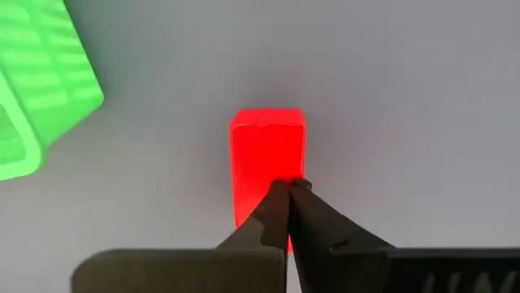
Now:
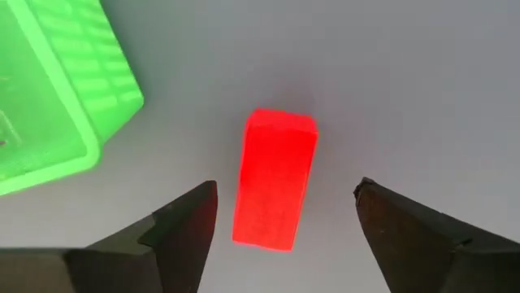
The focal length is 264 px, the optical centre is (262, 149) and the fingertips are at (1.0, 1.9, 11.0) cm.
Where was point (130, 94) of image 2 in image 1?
[86, 91]
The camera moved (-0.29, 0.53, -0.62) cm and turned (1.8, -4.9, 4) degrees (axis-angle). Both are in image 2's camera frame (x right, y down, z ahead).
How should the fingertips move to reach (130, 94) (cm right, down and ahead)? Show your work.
Match in image 1: (86, 91)
Lens distortion: too large to triangulate
Depth ≈ 13.2 cm
Right of the camera = (x - centre x) · depth / focal length = (130 - 262) · 13.2 / 264 = -6.6 cm
Down from the camera = (y - centre y) · depth / focal length = (94 - 149) · 13.2 / 264 = -2.8 cm
Offset = (right, down, depth) - fingertips = (-6.6, -2.8, 13.2) - (1.0, 1.9, 11.0) = (-7.6, -4.7, 2.2) cm
If I closed now, would that point be between the fingertips? no
